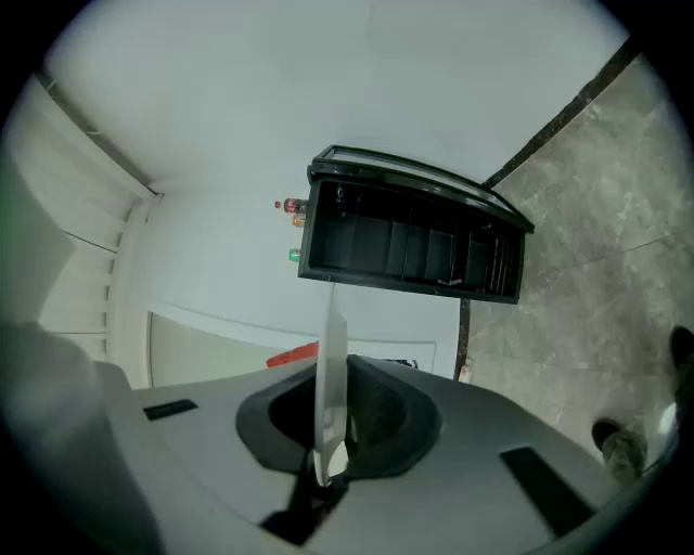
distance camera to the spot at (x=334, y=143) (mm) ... 707
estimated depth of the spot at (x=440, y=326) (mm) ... 930
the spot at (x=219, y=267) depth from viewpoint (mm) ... 862
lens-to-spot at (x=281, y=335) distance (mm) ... 857
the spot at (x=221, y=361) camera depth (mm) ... 805
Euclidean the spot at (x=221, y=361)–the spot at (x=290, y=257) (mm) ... 789
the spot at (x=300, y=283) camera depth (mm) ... 888
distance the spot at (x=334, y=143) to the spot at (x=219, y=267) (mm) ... 963
